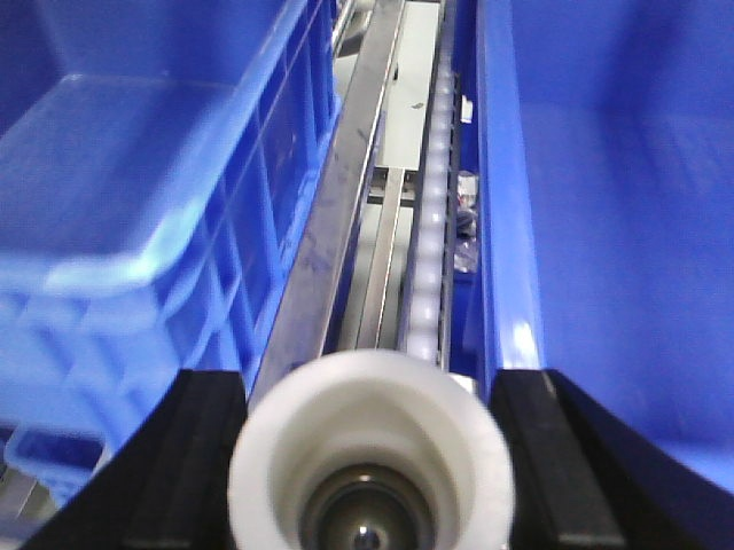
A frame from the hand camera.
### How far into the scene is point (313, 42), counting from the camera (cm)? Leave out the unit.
48.2

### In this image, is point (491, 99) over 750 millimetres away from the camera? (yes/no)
no

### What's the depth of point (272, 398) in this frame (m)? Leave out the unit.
0.096

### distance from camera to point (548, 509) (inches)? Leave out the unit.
2.9

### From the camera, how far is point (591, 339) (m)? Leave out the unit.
0.407

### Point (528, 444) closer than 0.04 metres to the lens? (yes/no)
no

